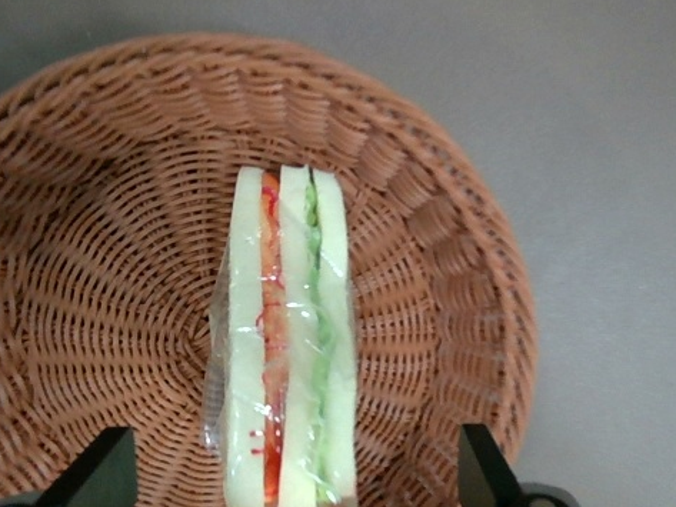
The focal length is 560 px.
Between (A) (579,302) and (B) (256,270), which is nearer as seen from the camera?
(B) (256,270)

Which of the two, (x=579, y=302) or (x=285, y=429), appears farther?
(x=579, y=302)

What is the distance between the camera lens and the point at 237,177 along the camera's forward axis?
0.258 metres

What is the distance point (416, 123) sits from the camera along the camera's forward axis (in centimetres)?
23.5

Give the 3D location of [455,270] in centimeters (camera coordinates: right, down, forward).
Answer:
(5.8, 0.8, 26.9)

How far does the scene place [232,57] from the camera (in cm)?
22.8

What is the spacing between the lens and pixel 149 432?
0.299 m

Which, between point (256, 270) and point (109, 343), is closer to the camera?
point (256, 270)

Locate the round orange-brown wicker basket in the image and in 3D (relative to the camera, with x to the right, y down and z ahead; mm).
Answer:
(72,234), at (-131, -9, 282)

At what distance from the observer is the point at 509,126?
0.291m

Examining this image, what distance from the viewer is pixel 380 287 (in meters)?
0.286

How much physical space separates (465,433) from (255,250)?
0.124 meters

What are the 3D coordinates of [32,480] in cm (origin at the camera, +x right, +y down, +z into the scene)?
(-15.3, 11.4, 28.6)

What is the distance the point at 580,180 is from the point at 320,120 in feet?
0.488

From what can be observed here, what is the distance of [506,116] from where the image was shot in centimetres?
29.0

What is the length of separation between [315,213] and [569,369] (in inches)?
6.97

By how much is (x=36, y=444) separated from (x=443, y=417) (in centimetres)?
21.1

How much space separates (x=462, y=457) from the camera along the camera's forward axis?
0.477 ft

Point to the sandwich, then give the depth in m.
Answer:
(286, 332), 0.214 m
